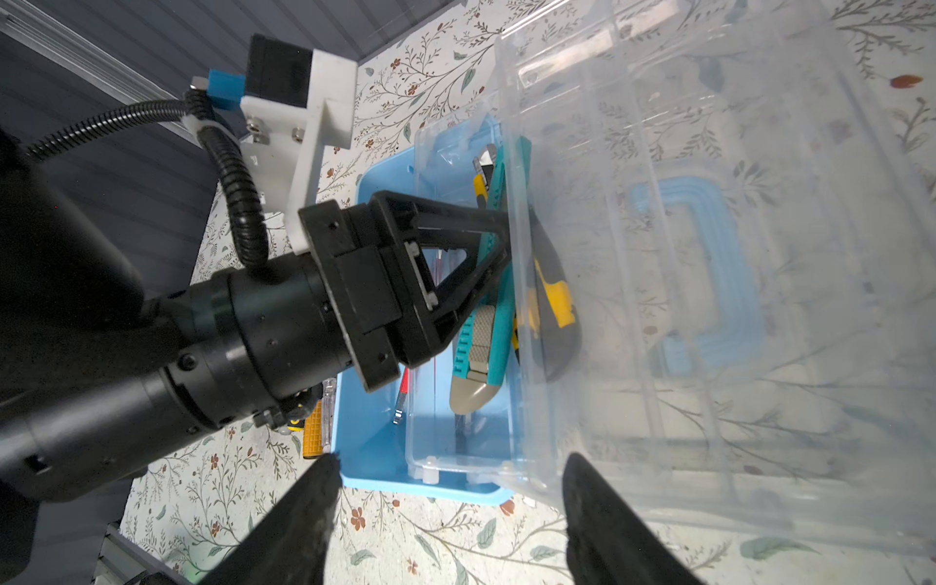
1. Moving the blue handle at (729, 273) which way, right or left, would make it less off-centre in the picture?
Left
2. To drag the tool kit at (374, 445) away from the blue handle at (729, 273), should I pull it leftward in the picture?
Yes
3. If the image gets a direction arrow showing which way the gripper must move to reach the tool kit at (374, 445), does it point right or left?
Left
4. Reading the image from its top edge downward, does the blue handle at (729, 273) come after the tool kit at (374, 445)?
No
